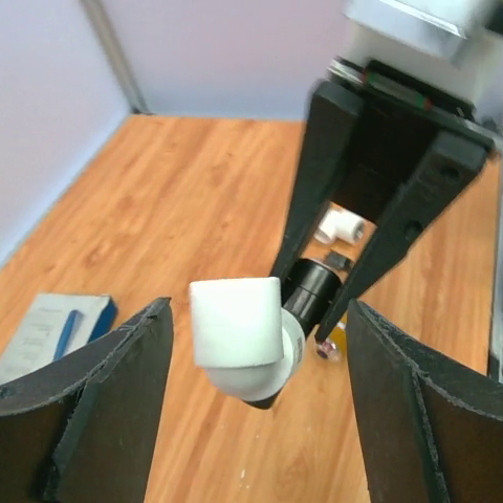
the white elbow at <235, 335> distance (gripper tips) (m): 0.014
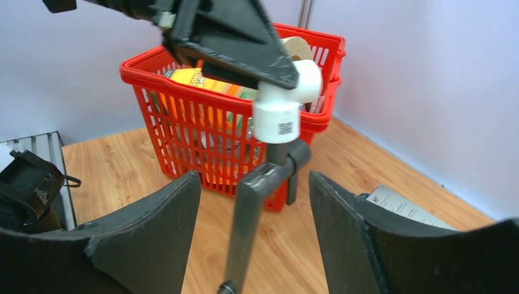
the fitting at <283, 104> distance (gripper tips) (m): 0.068
